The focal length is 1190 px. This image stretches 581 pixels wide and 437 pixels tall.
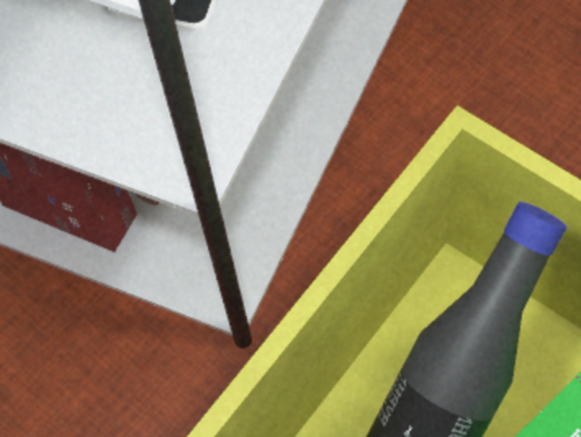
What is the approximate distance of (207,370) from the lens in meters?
0.882

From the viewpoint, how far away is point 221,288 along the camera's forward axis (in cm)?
79.4

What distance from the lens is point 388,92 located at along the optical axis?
98.5 cm

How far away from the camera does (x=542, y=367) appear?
2.835 ft

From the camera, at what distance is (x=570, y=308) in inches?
33.94

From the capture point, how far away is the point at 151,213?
3.080 ft

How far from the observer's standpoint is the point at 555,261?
821mm

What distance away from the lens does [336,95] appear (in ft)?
3.213

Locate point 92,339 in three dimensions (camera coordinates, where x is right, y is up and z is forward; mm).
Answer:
(-149, -91, 899)

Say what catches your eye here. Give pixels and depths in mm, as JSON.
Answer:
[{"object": "bottle", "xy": [439, 408], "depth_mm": 649}]
